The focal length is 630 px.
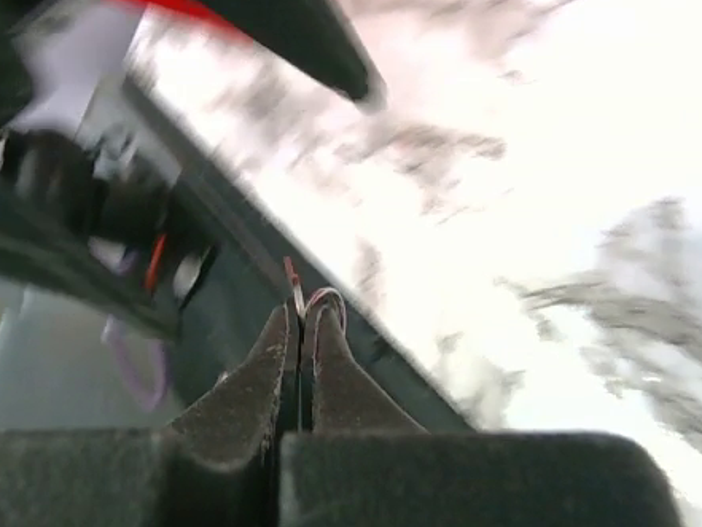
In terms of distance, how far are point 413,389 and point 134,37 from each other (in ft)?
1.834

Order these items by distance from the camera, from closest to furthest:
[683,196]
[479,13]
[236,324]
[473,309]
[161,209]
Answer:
[683,196] < [473,309] < [479,13] < [236,324] < [161,209]

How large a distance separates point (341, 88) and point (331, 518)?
0.534ft

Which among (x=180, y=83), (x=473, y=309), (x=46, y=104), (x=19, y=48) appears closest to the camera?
(x=19, y=48)

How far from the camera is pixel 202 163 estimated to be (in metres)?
0.524

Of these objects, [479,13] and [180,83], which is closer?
[479,13]

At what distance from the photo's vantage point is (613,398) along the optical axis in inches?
9.88

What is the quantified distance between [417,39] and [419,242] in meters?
0.125

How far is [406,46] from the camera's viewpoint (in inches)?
14.63

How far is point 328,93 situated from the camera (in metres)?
0.418

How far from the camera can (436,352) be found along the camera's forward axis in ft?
1.036

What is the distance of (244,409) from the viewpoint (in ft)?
0.286

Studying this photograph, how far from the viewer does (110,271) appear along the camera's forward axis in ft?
0.453

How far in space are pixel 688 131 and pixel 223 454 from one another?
0.798ft

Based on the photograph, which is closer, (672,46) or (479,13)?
(672,46)

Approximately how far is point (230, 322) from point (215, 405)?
36.5cm

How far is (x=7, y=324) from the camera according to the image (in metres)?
0.821

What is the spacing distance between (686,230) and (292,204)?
9.84 inches

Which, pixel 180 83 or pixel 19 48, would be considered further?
pixel 180 83

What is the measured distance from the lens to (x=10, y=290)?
78.9 cm

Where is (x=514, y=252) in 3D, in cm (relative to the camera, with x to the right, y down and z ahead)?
(7.6, -0.5, 29.4)

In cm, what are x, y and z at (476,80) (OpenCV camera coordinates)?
(6.6, -9.7, 32.9)

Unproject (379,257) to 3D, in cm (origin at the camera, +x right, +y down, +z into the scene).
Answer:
(1.6, -0.4, 35.6)
